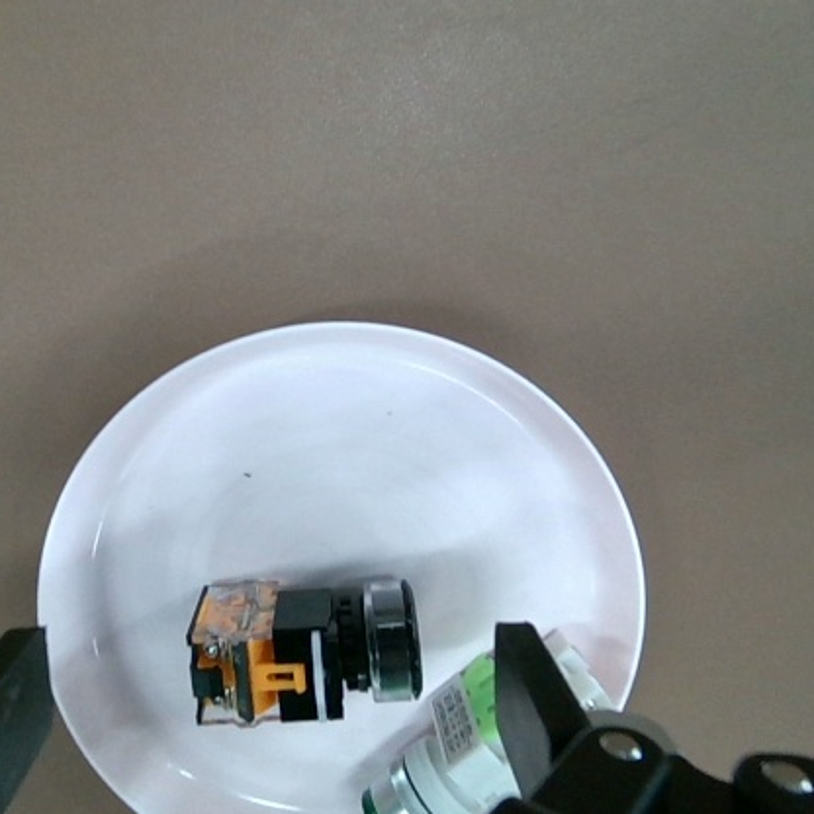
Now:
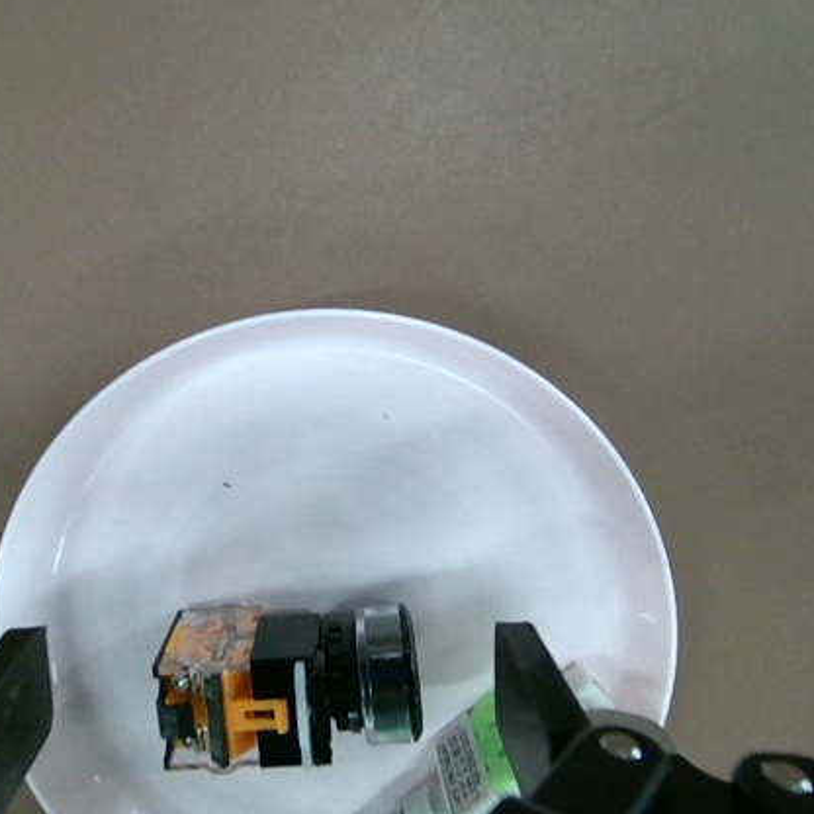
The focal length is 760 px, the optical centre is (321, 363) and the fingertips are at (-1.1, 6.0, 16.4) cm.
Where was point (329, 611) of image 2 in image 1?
[339, 586]
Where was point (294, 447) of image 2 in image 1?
[307, 440]
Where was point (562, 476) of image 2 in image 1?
[547, 468]
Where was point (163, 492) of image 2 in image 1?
[190, 481]
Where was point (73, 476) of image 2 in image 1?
[110, 470]
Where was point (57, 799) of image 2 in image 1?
[99, 751]
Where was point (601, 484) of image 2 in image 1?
[582, 476]
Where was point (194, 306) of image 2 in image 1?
[219, 315]
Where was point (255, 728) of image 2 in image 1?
[276, 688]
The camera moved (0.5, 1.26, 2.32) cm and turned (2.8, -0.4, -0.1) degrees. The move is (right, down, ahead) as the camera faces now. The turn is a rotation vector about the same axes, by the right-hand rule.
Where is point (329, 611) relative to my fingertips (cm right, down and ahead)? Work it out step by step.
Match in image 1: (339, 586)
Lens distortion: small
Corrected for the turn = (339, 586) rotated by (-2.8, 0.4, 0.1) degrees = (344, 627)
Shift in y = 627 - 611 = 16 px
Pixels from centre = 627 - 363 = 264 px
Depth = (focal length · move down - pixels from centre · move ahead) / shift = (760 · 1.26 - 264 · 2.32) / 16 = (957.6 - 612.48) / 16 = 345.12 / 16 = 21.6 cm
Right of the camera = (x - centre x) · depth / focal length = (329 - 321) · 21.6 / 760 = 0.2 cm
Down from the camera = (y - centre y) · depth / focal length = (611 - 363) · 21.6 / 760 = 7.0 cm
Offset = (right, down, depth) - fingertips = (0.2, 7.0, 21.6) - (-1.1, 6.0, 16.4) = (1.3, 1.0, 5.2) cm
Would closing now pinch that exact spot? no
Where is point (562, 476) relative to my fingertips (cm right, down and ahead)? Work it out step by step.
Match in image 1: (547, 468)
Lens distortion: small
Corrected for the turn = (547, 468) rotated by (-2.8, 0.4, 0.1) degrees = (554, 507)
Shift in y = 507 - 476 = 31 px
Pixels from centre = 507 - 363 = 144 px
Depth = (focal length · move down - pixels from centre · move ahead) / shift = (760 · 1.26 - 144 · 2.32) / 31 = (957.6 - 334.08) / 31 = 623.52 / 31 = 20.1 cm
Right of the camera = (x - centre x) · depth / focal length = (562 - 321) · 20.1 / 760 = 6.4 cm
Down from the camera = (y - centre y) · depth / focal length = (476 - 363) · 20.1 / 760 = 3.0 cm
Offset = (right, down, depth) - fingertips = (6.4, 3.0, 20.1) - (-1.1, 6.0, 16.4) = (7.5, -3.0, 3.7) cm
Would closing now pinch that exact spot? no
